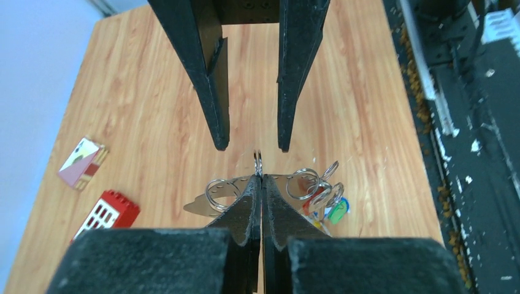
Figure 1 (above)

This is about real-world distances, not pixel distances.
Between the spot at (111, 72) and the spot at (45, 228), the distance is 0.355 metres.
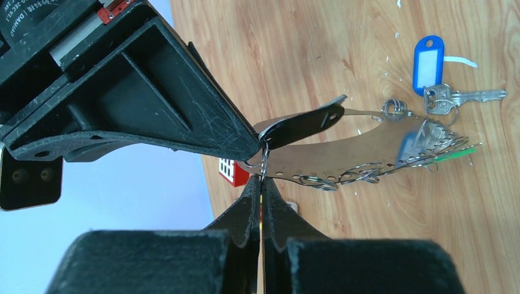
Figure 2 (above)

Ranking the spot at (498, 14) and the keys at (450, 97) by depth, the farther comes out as the keys at (450, 97).
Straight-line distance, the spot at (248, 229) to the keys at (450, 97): 0.213 metres.
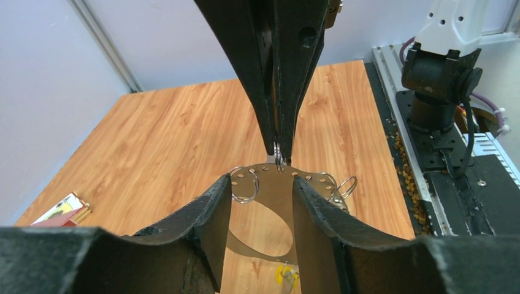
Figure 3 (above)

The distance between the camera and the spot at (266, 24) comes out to 0.115 metres.
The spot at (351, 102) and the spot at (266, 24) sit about 0.469 metres from each other.
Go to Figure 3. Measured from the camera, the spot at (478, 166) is 0.376 metres away.
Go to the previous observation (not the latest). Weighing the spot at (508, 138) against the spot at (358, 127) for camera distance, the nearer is the spot at (508, 138).
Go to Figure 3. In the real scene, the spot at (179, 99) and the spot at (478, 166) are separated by 0.654 metres, point to point.
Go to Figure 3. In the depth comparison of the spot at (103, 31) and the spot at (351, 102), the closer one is the spot at (351, 102).
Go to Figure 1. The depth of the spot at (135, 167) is 0.480 metres.
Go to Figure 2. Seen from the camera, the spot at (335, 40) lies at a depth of 0.295 metres.
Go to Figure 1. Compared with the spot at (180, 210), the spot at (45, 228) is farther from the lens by 0.076 metres.
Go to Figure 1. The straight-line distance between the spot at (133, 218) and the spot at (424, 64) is 0.508 metres.
